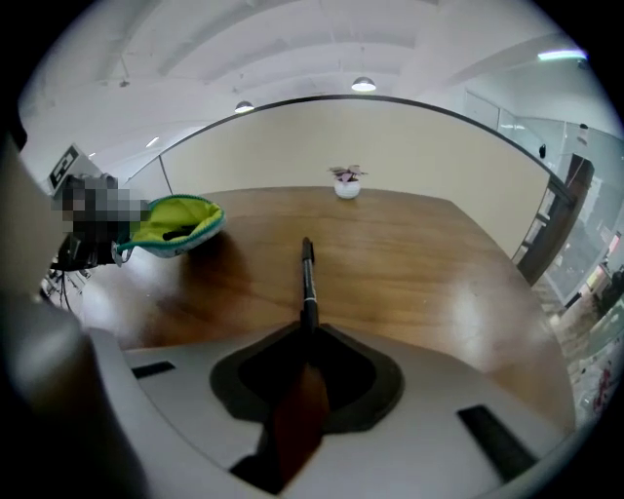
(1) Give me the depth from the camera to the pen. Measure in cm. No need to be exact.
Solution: 14 cm
